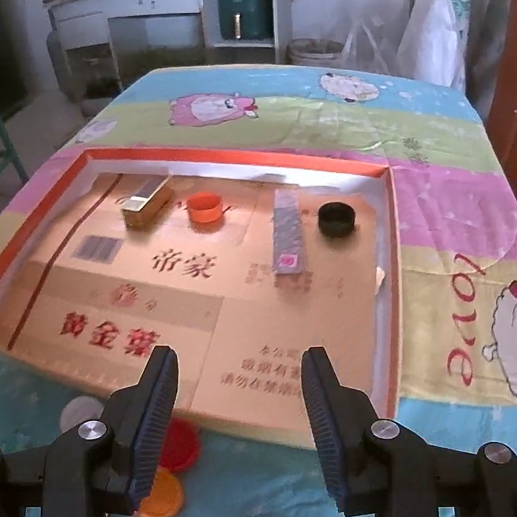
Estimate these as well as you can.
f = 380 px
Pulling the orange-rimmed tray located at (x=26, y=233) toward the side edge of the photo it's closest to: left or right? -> left
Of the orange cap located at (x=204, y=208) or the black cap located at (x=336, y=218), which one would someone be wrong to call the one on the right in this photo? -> the orange cap
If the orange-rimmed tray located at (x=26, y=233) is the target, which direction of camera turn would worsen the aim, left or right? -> right
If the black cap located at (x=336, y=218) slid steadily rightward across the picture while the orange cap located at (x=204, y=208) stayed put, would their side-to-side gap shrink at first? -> no
